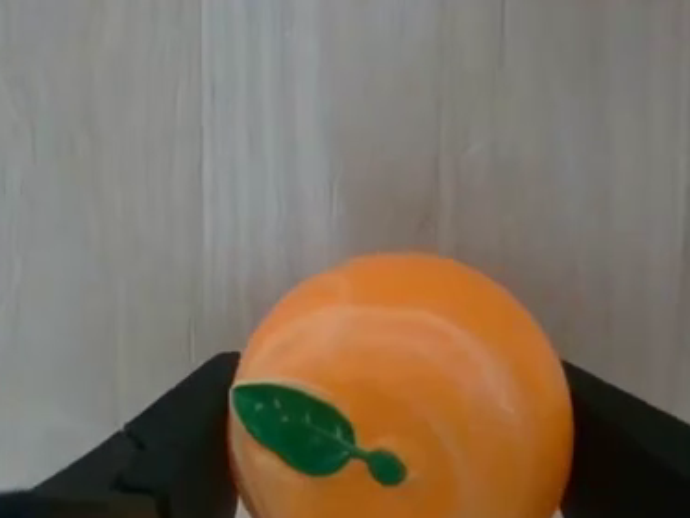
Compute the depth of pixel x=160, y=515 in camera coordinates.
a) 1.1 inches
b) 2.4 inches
b) 2.4 inches

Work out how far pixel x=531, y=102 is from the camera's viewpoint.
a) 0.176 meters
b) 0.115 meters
b) 0.115 meters

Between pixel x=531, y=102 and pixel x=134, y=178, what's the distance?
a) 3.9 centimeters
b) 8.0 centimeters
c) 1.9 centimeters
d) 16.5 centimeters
b) 8.0 centimeters

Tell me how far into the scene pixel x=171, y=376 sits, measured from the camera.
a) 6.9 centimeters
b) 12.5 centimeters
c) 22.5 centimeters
b) 12.5 centimeters

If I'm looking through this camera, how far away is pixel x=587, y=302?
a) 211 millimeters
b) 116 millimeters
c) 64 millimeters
b) 116 millimeters

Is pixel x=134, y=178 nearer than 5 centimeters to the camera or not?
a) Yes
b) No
b) No

